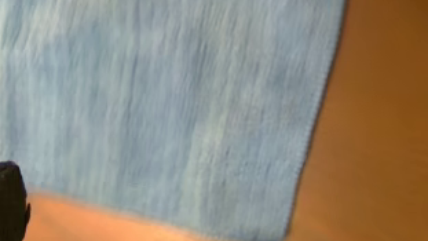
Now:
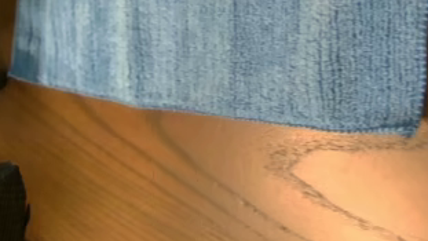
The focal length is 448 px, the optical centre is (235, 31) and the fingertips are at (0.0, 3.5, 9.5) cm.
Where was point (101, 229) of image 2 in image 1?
out of view
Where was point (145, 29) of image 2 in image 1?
[21, 114]
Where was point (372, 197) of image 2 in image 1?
out of view
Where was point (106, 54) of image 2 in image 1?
out of view
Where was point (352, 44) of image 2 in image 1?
[237, 174]
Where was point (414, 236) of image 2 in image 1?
out of view
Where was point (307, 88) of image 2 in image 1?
[193, 200]
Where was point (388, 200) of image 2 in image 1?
out of view
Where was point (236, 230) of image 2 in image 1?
out of view
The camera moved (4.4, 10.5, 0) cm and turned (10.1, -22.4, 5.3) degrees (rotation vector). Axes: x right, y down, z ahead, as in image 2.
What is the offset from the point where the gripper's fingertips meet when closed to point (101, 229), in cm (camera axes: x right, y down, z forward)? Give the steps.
Match in image 1: out of view, so can't triangulate
Estimated depth ≈ 31.7 cm
Right of the camera = (x − centre x) × depth ÷ focal length = (101 − 235) × 31.7 ÷ 448 = -9.5 cm
Down from the camera = (y − centre y) × depth ÷ focal length = (229 − 31) × 31.7 ÷ 448 = 14.0 cm
From the fingertips = (right, down, depth) − fingertips = (-9.5, 14.0, 31.7) − (0.0, 3.5, 9.5) = (-9.5, 10.5, 22.2) cm
Between the fingers? no
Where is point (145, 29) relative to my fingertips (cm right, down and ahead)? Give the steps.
Match in image 1: (21, 114)
Lens distortion: small
With the camera's turn undone = (21, 114) rotated by (-10.1, 22.4, -5.3) degrees = (217, 199)
Disparity in y = 199 − 29 = 170 px
Pixels from centre = 199 − 31 = 168 px
Depth = (focal length × move down − pixels from centre × move ahead) ÷ disparity = (448 × 10.5 − 168 × 0) ÷ 170 = (4704 − 0) ÷ 170 = 4704 ÷ 170 = 27.7 cm
Right of the camera = (x − centre x) × depth ÷ focal length = (145 − 235) × 27.7 ÷ 448 = -5.6 cm
Down from the camera = (y − centre y) × depth ÷ focal length = (29 − 31) × 27.7 ÷ 448 = -0.1 cm
From the fingertips = (right, down, depth) − fingertips = (-5.6, -0.1, 27.7) − (0.0, 3.5, 9.5) = (-5.6, -3.6, 18.2) cm
Between the fingers? no
